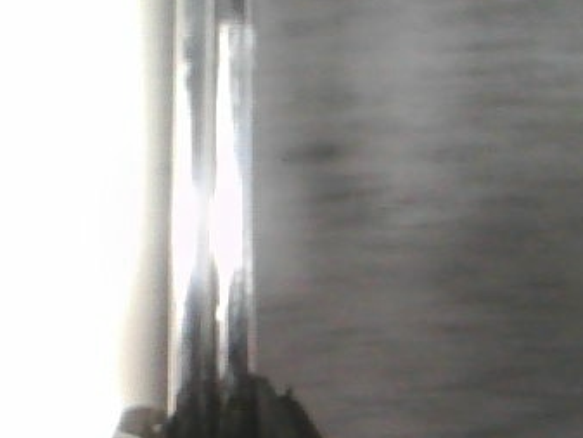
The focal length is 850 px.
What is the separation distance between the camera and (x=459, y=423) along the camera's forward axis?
0.159m

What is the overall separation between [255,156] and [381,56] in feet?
0.090

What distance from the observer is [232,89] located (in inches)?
5.77

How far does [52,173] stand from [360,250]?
5.7 cm

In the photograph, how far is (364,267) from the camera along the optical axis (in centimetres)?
15.5

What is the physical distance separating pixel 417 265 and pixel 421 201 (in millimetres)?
11

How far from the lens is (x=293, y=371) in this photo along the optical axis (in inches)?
6.21

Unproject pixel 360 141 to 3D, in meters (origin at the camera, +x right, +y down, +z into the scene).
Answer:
(0.012, -0.014, 0.151)

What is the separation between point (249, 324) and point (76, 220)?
0.037 meters

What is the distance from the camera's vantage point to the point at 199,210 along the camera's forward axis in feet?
0.482

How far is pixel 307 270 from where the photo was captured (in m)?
0.155

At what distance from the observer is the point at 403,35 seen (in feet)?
0.488

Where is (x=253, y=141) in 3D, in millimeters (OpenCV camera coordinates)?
(-7, -14, 150)

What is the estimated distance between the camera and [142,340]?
15.0 centimetres

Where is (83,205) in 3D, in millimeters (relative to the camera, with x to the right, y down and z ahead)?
(-37, -3, 149)

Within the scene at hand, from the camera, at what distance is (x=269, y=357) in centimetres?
15.7

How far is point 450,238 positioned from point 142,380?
0.198 ft

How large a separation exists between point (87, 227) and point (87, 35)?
0.110ft
